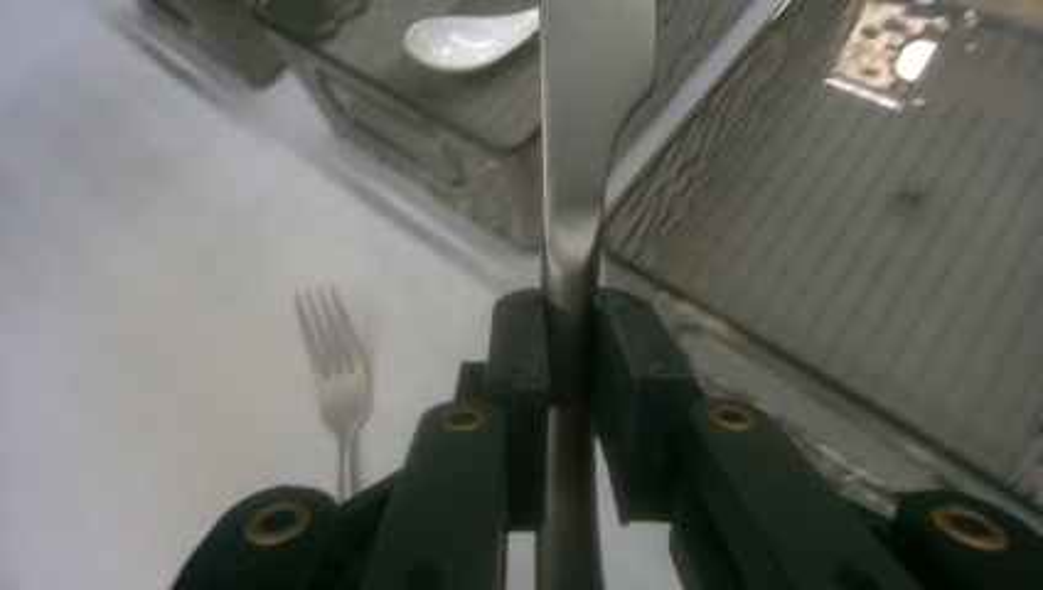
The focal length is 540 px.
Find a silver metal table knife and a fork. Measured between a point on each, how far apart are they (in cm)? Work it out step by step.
Silver metal table knife: at (598, 30), depth: about 8.5 cm
Fork: at (338, 367), depth: about 24.1 cm
Difference in the image plane: about 12.1 cm
Depth difference = 24.1 - 8.5 = 15.6 cm
Straight-line distance = sqrt(difference in the image plane^2 + depth difference^2) = sqrt(12.1^2 + 15.6^2) = 19.7 cm
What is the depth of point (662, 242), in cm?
23.4
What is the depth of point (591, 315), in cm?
8.9
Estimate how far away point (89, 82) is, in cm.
34.8
